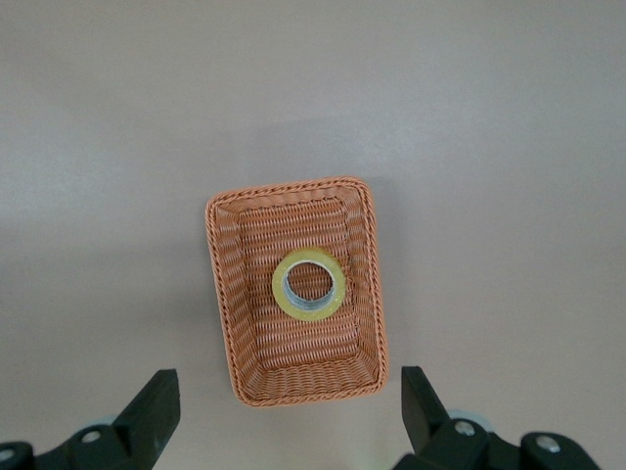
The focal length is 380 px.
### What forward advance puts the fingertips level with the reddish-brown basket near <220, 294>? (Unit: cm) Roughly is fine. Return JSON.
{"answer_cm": 40}

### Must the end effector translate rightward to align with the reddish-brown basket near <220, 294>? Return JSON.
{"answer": false}

